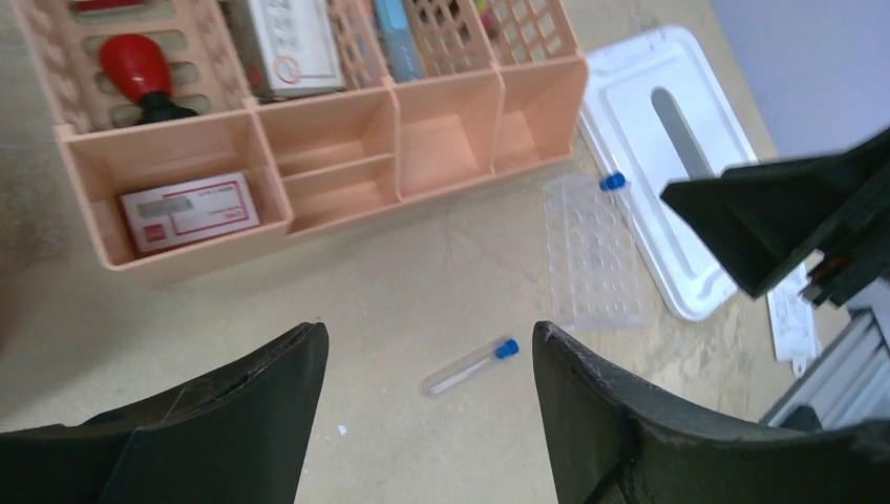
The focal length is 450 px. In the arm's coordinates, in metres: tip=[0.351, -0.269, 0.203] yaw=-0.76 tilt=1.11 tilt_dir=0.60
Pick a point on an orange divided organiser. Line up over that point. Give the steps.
Orange divided organiser: pixel (412, 162)
Where the gripper would land: (335, 349)
Offset right in the image ≈ 0.042 m
Offset up in the image ≈ 0.136 m
Image right, in the arm's axes = (cos(yaw), sin(yaw)) = (cos(-0.76), sin(-0.76)) = (0.725, -0.689)
Image up, in the arm's axes = (-sin(yaw), cos(yaw)) = (0.689, 0.725)
Move = offset right × image right + offset up × image up = 0.042 × (0.725, -0.689) + 0.136 × (0.689, 0.725) = (0.124, 0.070) m
Target = tip + move = (0.351, -0.269) + (0.124, 0.070) = (0.475, -0.199) m
Length of the move = √(0.124² + 0.070²) = 0.142 m
Lined up before moving (within 0.02 m)? 0.142 ≥ 0.02, so no
